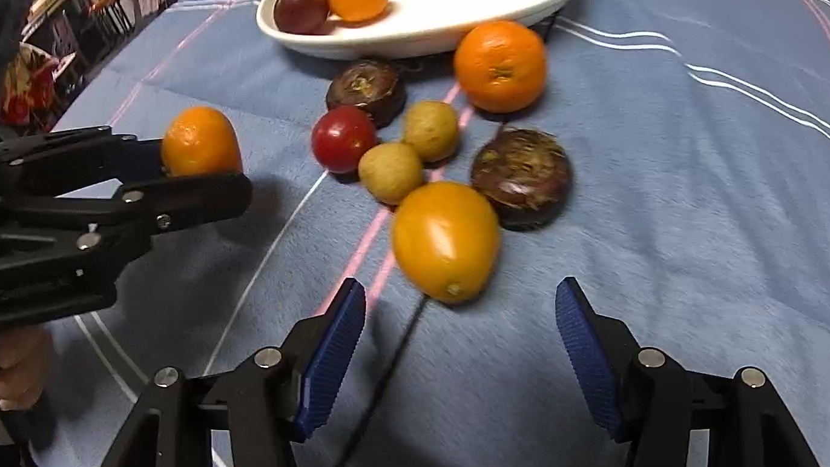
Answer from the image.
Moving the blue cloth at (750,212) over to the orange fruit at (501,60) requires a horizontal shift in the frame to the left.
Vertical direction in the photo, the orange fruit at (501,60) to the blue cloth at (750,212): down.
